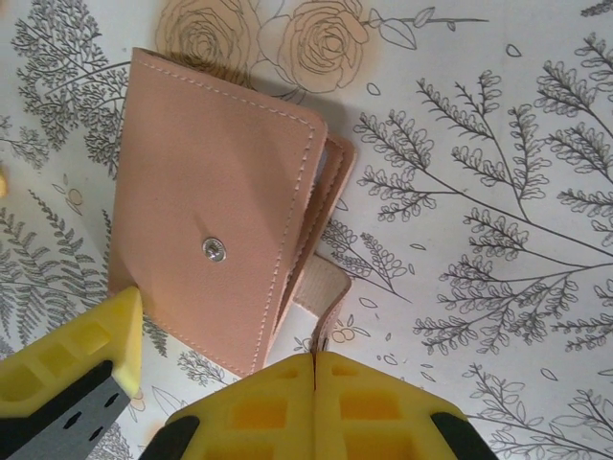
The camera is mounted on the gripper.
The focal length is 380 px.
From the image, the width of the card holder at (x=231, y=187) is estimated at 0.076 m.
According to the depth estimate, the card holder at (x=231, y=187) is 0.116 m from the camera.
